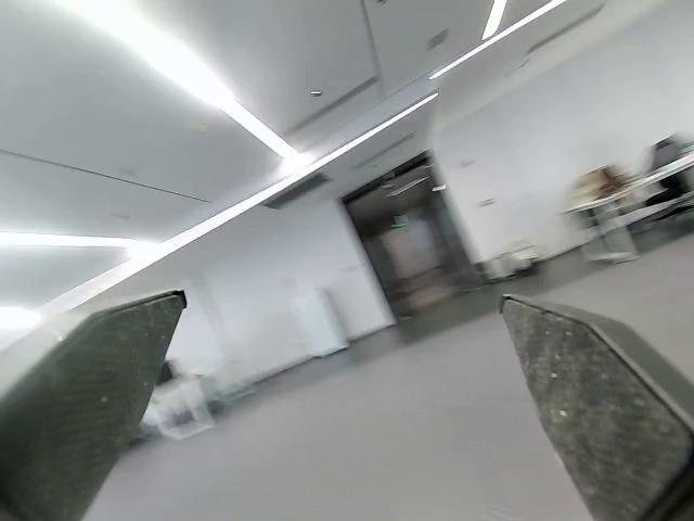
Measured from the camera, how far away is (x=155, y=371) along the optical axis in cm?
7.9

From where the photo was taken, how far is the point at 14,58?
138.7cm

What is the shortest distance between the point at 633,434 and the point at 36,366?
0.09 m

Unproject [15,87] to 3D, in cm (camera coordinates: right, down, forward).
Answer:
(-156.2, -90.7, 150.9)

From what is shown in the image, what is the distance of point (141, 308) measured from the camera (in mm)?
72

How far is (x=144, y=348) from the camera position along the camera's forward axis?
7.4cm

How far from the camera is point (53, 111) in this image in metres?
1.73

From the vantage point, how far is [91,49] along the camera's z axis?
1.53 meters

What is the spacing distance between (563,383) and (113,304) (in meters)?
0.09

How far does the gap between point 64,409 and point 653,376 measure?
93mm

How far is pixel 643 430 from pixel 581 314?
0.076 feet

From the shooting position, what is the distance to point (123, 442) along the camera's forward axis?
6.8cm

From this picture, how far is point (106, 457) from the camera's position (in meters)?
0.06

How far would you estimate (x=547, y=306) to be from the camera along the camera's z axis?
73 mm

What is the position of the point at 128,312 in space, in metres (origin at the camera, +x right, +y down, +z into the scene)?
(-0.045, 0.007, 0.068)

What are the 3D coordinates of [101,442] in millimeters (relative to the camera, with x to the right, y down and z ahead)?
(-46, 30, 61)
